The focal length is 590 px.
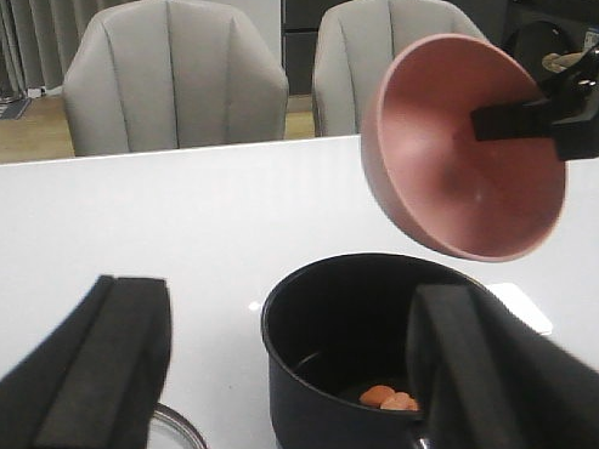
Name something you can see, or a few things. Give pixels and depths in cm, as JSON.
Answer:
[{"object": "lid", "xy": [182, 448], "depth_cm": 41.9}]

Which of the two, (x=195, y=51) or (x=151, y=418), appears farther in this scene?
(x=195, y=51)

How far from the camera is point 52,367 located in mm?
86

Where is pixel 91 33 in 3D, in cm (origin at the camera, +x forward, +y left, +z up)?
(126.2, 45.0, 41.4)

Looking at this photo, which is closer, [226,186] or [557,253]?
[557,253]

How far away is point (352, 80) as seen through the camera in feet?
4.532

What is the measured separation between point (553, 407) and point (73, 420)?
2.44 inches

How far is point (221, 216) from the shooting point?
722mm

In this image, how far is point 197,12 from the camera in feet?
4.389

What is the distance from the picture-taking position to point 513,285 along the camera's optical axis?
0.593 meters

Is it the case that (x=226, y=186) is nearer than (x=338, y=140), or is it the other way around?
(x=226, y=186)

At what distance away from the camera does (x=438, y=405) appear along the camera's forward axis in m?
0.099

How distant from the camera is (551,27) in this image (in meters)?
2.116

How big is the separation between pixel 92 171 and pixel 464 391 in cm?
81.8

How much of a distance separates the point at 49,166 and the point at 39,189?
77mm

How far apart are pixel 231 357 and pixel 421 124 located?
247 mm

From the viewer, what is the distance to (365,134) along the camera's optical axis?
33.1cm

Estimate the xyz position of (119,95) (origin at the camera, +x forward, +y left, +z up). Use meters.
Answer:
(1.296, 0.397, 0.286)
